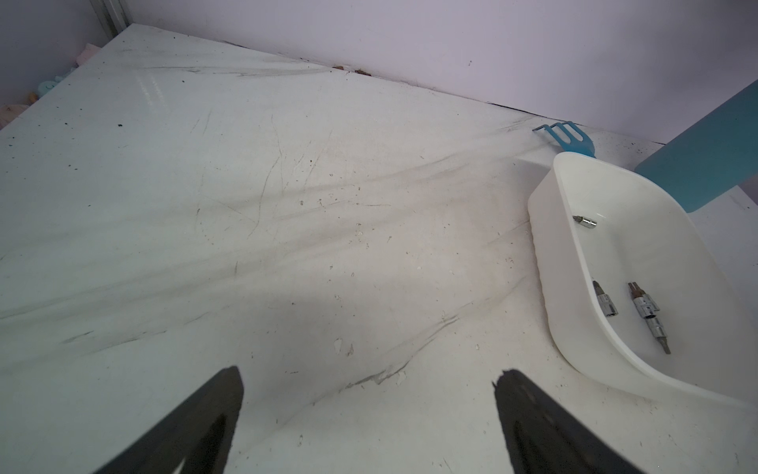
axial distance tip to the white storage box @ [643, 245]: 227mm
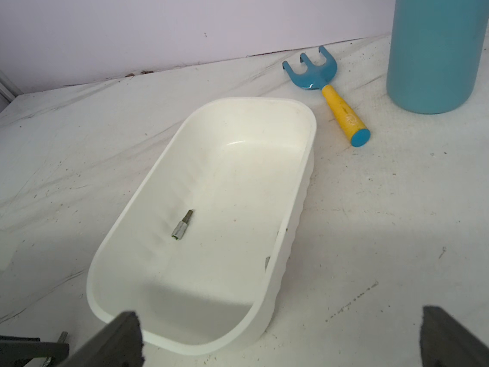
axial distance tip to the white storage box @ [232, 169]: 263mm
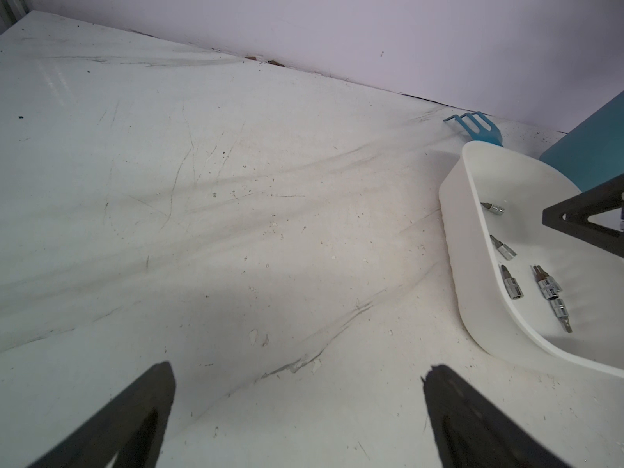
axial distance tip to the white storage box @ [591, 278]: 170mm
